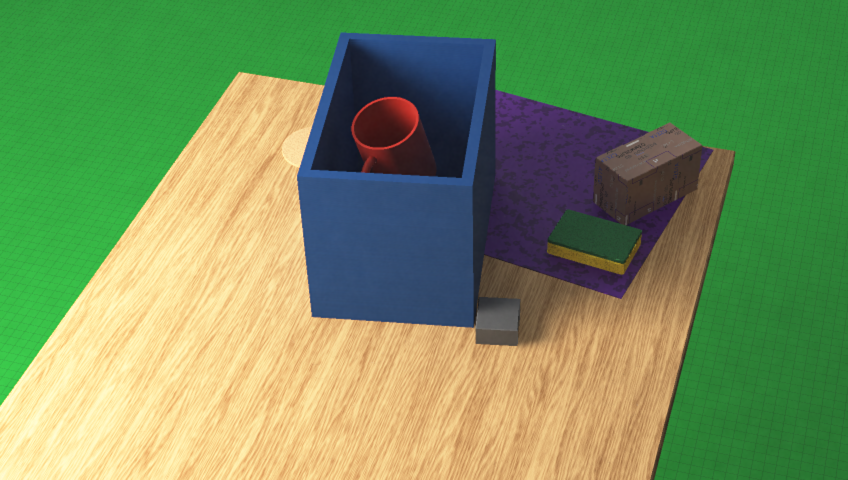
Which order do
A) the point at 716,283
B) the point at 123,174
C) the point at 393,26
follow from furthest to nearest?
the point at 393,26 > the point at 123,174 > the point at 716,283

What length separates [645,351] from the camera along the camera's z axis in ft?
5.78

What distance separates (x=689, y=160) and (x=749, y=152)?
1.59m

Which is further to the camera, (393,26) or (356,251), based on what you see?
(393,26)

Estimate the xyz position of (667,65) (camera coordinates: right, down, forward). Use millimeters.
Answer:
(617, -442, 3752)

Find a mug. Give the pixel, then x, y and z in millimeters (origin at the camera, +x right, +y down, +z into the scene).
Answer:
(388,130), at (-44, -136, 1835)

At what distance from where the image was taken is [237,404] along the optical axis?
1715mm

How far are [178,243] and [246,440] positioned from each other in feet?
1.20

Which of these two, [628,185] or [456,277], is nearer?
[456,277]

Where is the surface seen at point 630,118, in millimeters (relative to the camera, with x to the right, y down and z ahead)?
(500, -294, 3585)

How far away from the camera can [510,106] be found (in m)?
2.15

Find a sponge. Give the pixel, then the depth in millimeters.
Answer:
(594, 241), 1875 millimeters

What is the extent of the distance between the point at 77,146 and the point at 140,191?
0.25 metres

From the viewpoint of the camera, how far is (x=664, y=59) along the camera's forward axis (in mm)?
3773

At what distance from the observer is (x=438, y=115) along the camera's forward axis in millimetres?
1952

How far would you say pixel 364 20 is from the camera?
12.970 ft

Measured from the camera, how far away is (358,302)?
5.887ft

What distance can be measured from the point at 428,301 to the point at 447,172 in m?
0.29

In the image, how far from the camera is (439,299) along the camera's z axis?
1.77 metres
